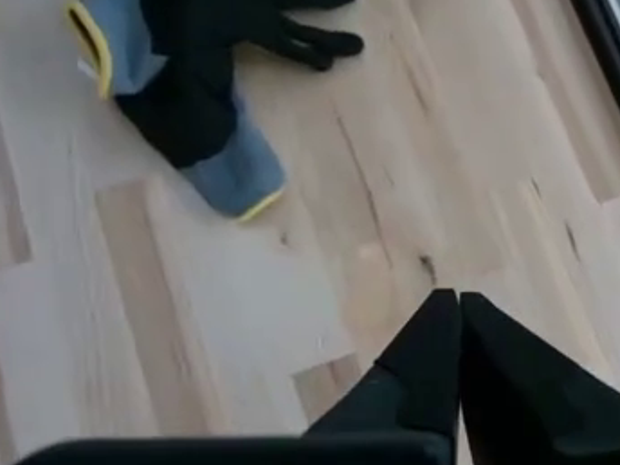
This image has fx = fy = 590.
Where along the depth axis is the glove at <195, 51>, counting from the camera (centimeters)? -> 38.7
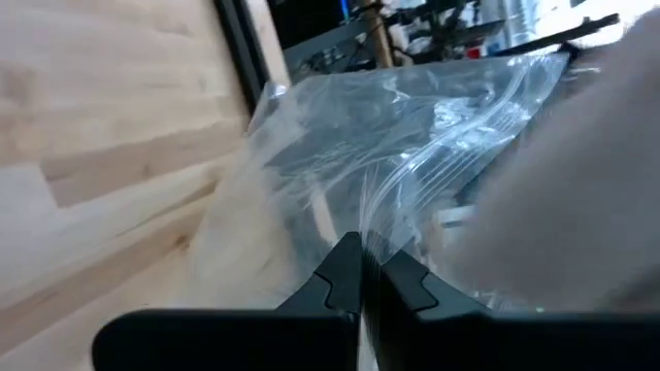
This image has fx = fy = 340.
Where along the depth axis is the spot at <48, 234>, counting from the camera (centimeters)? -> 28.1
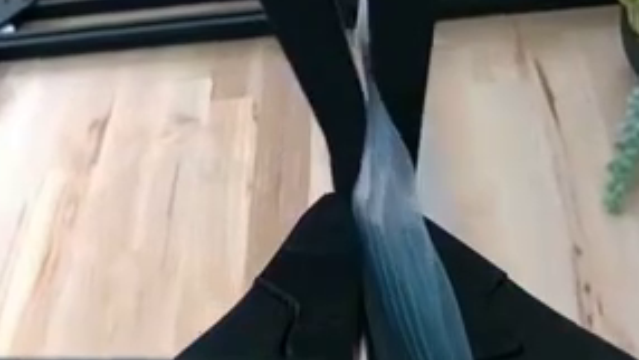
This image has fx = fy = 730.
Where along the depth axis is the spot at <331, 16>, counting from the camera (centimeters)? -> 10.5
